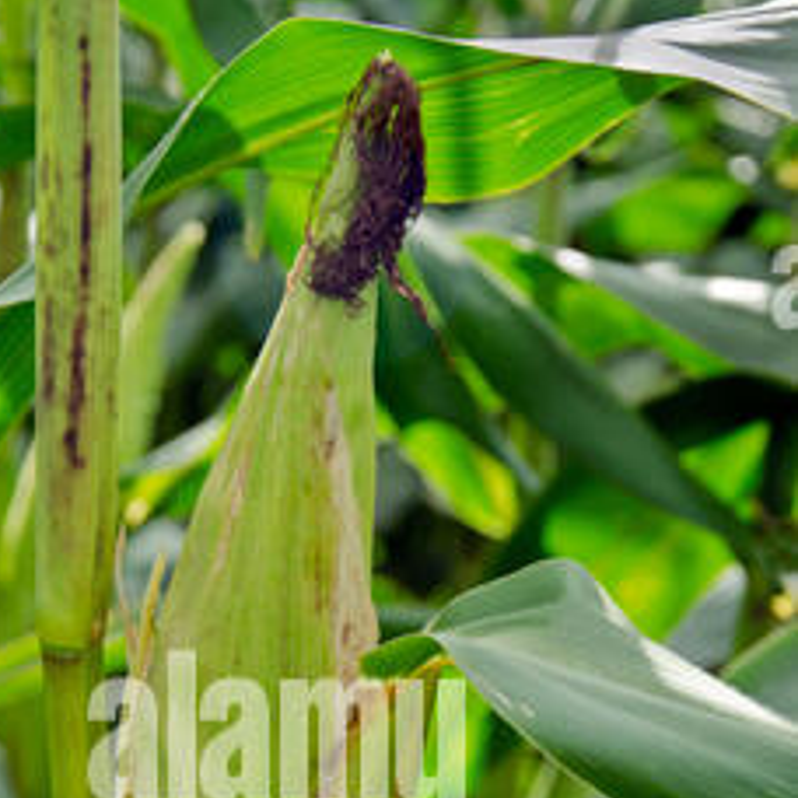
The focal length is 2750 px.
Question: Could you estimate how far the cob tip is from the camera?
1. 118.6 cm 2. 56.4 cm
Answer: 2. 56.4 cm

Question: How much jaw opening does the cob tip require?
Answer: 1.9 cm.

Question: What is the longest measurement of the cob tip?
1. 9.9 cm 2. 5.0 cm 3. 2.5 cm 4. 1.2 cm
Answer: 2. 5.0 cm

